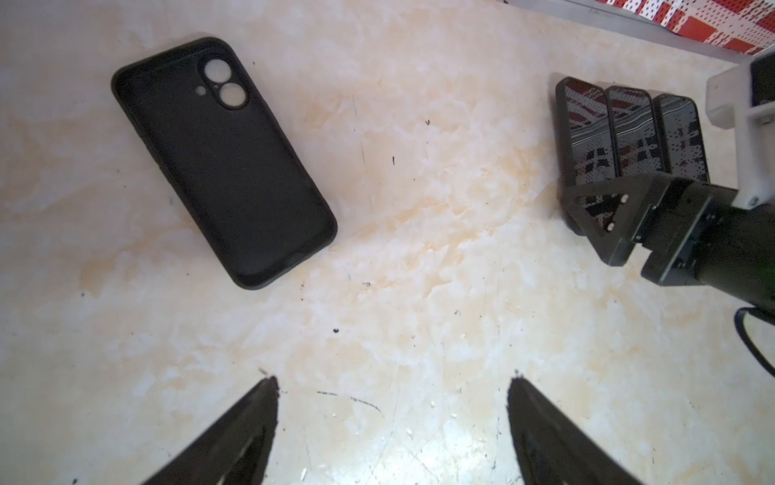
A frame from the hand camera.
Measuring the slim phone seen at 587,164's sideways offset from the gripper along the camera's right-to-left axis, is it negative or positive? negative
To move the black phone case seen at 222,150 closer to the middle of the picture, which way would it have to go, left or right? right
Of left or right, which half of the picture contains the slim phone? right
